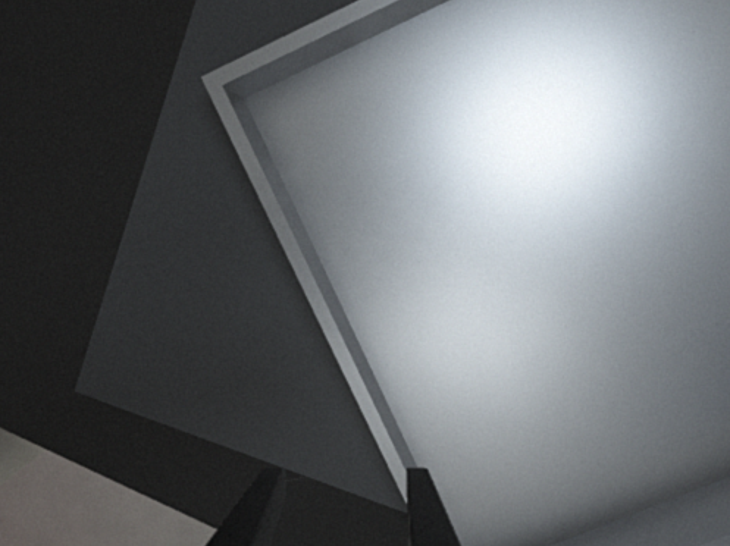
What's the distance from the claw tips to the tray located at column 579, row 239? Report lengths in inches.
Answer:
I estimate 8.6 inches.
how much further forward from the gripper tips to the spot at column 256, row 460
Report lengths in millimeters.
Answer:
189 millimeters forward.
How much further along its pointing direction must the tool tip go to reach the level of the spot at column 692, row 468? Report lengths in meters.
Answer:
Estimated 0.187 meters.
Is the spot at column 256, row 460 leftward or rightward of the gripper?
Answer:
That's left.
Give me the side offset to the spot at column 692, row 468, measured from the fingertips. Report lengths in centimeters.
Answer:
My estimate is 18.5 centimeters right.
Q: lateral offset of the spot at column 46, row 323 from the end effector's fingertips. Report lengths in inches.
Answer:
Best guess: 7.2 inches left.
